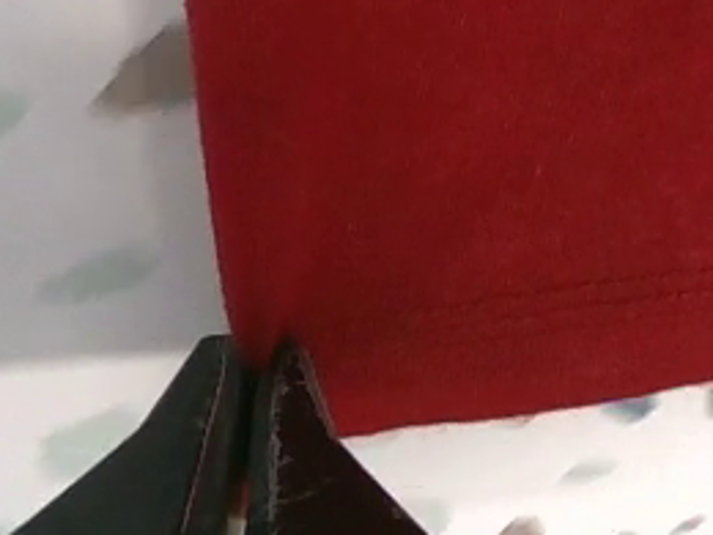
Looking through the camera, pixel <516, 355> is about 7 inches away.
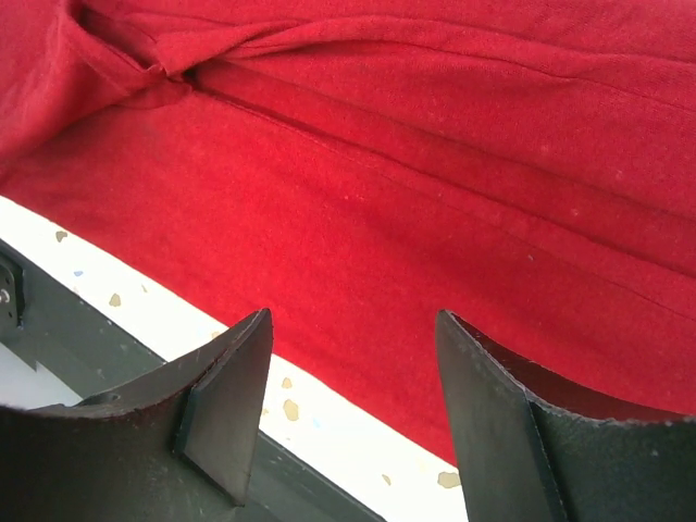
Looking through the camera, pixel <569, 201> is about 7 inches away.
